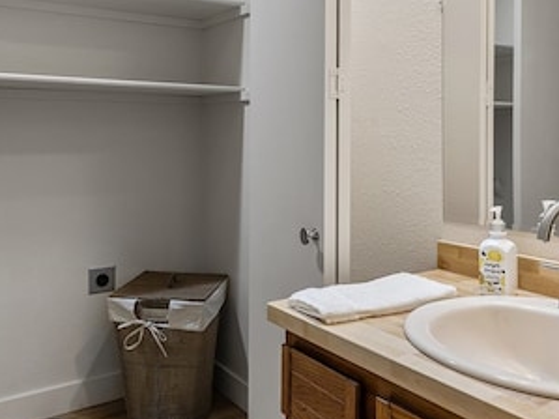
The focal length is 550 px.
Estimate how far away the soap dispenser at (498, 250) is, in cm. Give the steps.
Edge pixels: (498, 205), (498, 294)
Physical span ≈ 19.5 cm
Apparent span = 294 - 205 = 89 px
Depth = focal length · physical span / apparent span = 550 · 19.5 / 89 = 120.5 cm
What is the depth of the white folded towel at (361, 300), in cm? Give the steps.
Edge pixels: (294, 310), (447, 285)
Physical span ≈ 31.9 cm
Apparent span = √((447 - 294)² + (310 - 285)²) = 155 px
Depth = focal length · physical span / apparent span = 550 · 31.9 / 155 = 113.2 cm
